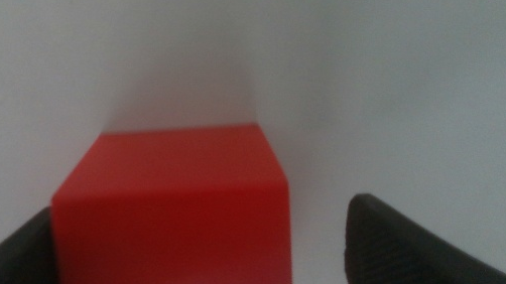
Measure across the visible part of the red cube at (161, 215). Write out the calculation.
Real size ≈ 5.3 cm
Opposite edges: (51, 218), (288, 212)
Apparent size = √((288 - 51)² + (218 - 212)²) = 237 px
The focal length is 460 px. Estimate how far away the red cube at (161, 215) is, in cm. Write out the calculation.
Distance = focal length × real size / apparent size = 460 × 5.3 / 237 = 10.3 cm
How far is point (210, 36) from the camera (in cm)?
14.5
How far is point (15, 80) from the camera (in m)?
0.146
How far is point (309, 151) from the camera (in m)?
0.152
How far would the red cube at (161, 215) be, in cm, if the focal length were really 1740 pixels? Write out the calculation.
Distance = focal length × real size / apparent size = 1740 × 5.3 / 237 = 38.9 cm
